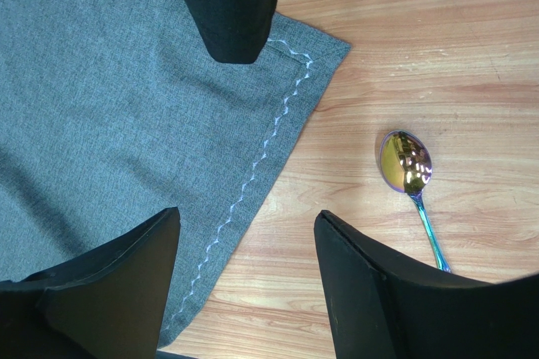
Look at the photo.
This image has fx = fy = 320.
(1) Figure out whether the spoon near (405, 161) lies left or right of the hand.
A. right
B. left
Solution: A
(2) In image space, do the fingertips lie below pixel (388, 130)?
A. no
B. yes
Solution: B
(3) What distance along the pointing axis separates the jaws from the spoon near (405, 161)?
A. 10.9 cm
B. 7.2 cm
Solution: B
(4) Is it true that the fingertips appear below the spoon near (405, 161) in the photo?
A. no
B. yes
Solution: B
